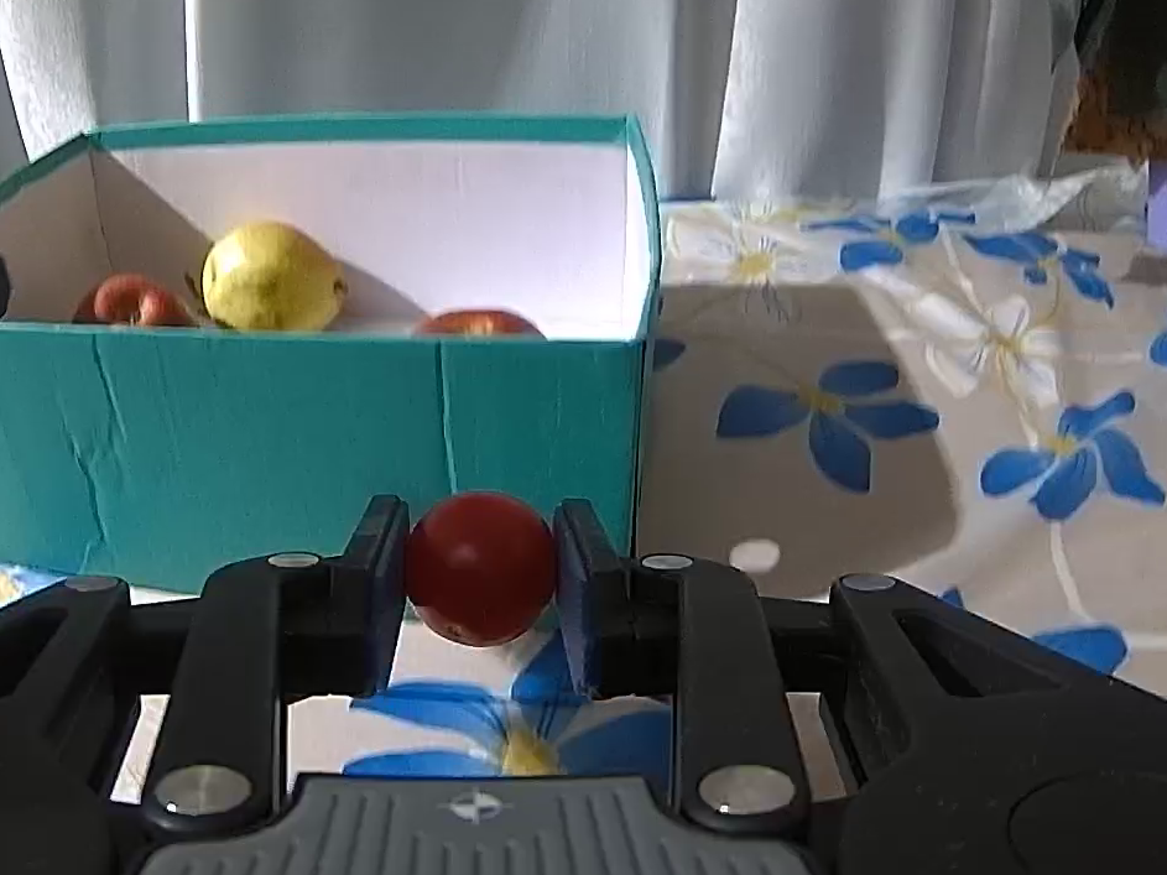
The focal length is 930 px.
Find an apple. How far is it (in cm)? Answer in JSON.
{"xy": [123, 302], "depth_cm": 39.0}
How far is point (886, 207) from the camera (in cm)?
56.4
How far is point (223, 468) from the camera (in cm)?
27.1
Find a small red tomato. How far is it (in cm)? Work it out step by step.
Pixel: (479, 548)
Opposite edges: (480, 493), (480, 645)
Span in pixels = 645 - 493 = 152 px
Real span ≈ 2.3 cm
Distance = focal length × real span / span in pixels = 930 × 2.3 / 152 = 14.1 cm
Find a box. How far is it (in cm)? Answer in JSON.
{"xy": [142, 453], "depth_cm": 27.2}
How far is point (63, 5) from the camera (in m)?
0.523
